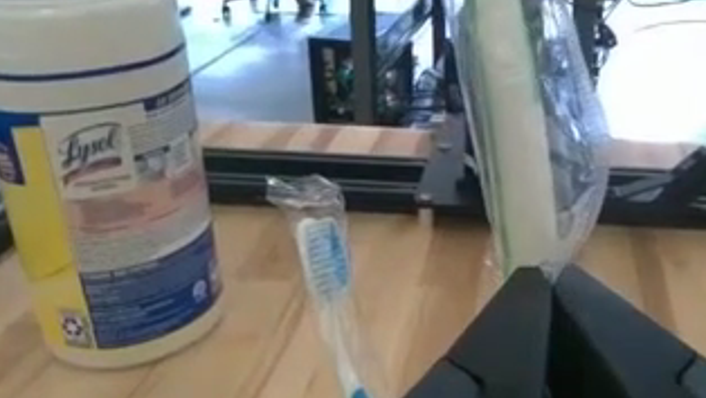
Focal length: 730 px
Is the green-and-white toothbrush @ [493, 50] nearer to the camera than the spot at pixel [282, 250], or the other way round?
the green-and-white toothbrush @ [493, 50]
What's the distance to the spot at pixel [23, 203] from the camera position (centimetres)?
42.4 cm
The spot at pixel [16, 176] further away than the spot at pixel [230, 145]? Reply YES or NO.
NO
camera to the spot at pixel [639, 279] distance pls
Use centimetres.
50.2 cm
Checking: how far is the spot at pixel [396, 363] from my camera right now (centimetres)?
44.8 cm
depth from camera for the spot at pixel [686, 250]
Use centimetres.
53.0 cm
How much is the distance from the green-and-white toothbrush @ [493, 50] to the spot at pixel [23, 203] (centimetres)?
36.0 cm
